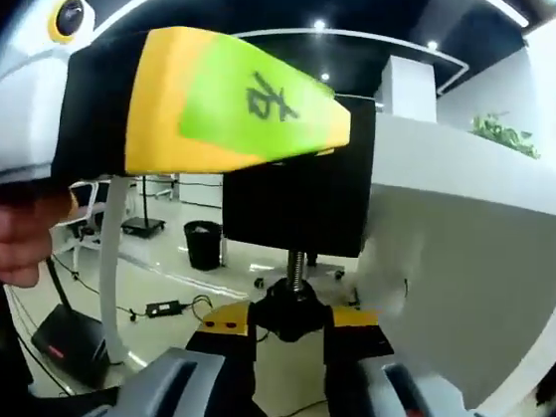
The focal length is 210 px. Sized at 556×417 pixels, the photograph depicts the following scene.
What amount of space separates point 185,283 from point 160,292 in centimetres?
18.0

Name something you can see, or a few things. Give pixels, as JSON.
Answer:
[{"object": "counter", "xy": [482, 222]}]

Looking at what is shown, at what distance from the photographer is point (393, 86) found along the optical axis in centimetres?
233.7

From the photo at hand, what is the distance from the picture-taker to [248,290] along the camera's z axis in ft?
3.874

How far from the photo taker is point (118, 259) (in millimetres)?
1237

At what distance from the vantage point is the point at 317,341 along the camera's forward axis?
2.602ft

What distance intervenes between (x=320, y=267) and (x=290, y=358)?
82.2 centimetres

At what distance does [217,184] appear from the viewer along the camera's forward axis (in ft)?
9.830

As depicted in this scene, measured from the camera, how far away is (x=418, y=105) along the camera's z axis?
7.594ft

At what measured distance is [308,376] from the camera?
0.603 m

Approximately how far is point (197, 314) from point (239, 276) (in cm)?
46.0

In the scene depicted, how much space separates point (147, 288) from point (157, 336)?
0.425 metres

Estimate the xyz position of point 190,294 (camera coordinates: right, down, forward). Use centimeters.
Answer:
(-50.6, 49.0, 106.1)

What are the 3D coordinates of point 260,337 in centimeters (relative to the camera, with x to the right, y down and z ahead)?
(-8.8, 57.7, 80.8)

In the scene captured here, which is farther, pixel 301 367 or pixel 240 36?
pixel 240 36

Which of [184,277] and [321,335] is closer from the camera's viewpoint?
[321,335]

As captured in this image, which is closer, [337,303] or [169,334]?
[169,334]

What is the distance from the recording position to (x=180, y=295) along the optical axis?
1034 millimetres
